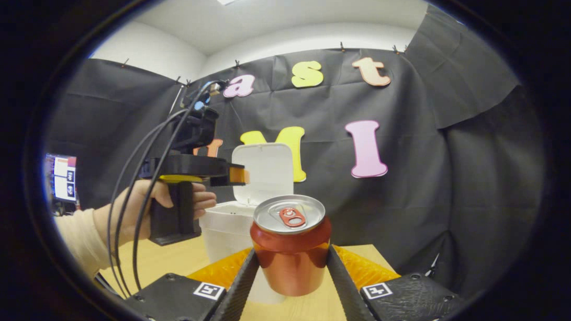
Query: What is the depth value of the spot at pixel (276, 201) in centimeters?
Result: 12.7 centimetres.
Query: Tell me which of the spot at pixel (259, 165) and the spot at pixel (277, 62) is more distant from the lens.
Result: The spot at pixel (277, 62).
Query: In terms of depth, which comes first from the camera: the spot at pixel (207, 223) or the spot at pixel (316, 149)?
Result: The spot at pixel (207, 223).
